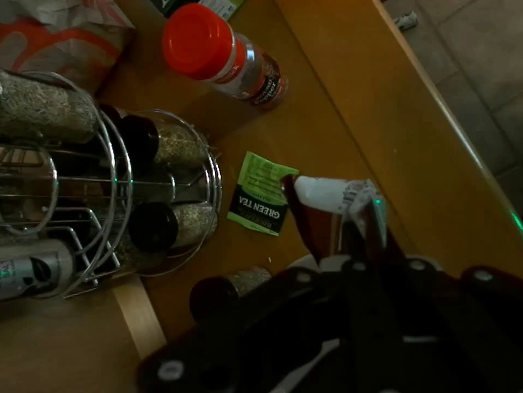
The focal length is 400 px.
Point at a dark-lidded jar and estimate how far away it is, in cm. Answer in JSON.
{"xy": [7, 104], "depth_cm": 25.4}
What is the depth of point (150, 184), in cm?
40.2
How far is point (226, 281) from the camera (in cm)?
34.7
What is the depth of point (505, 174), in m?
1.139
